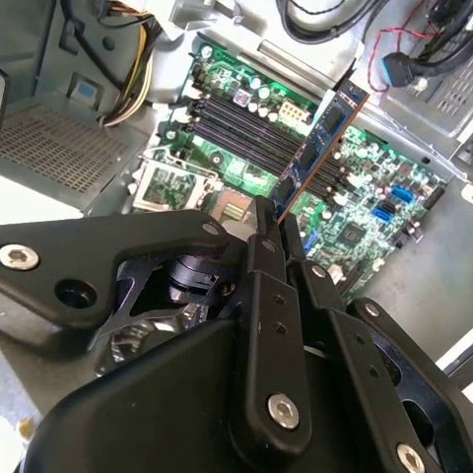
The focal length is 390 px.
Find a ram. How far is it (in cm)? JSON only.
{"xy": [321, 137], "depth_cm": 14.9}
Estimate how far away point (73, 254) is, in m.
0.077
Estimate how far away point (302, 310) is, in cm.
11.1
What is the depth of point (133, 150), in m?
0.304
